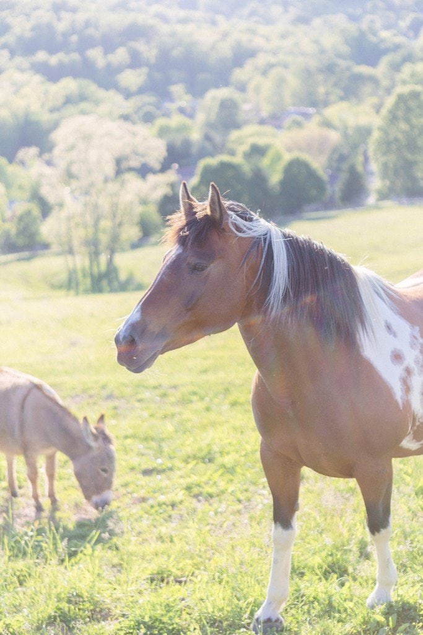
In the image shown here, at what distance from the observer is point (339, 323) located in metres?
2.72

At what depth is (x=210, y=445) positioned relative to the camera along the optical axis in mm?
6117

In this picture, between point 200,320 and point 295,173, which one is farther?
point 295,173

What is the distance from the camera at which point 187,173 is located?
58.1 meters

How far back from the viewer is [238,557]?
383cm

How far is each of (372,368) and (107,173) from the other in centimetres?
2769

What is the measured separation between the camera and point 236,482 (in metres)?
5.25

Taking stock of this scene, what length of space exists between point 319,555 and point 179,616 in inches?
40.9

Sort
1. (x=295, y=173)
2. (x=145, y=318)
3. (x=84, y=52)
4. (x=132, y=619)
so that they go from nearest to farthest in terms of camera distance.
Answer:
(x=145, y=318), (x=132, y=619), (x=295, y=173), (x=84, y=52)

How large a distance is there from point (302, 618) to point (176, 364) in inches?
272

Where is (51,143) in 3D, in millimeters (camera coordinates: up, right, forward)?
(17915, -16542, 56938)

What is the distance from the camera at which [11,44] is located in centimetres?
5500

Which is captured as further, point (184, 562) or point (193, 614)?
point (184, 562)

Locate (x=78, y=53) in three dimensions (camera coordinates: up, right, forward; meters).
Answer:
(36.18, -18.24, 75.62)

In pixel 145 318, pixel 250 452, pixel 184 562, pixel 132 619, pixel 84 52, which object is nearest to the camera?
pixel 145 318

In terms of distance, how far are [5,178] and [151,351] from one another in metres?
39.9

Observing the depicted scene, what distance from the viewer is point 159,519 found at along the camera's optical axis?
4.82m

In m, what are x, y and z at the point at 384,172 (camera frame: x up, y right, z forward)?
(11.12, 13.28, 42.44)

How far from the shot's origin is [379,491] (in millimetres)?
2879

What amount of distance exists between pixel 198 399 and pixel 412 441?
504 cm

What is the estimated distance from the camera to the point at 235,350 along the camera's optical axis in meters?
10.7

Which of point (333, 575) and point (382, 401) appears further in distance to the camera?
point (333, 575)

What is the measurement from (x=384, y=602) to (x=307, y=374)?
160 centimetres
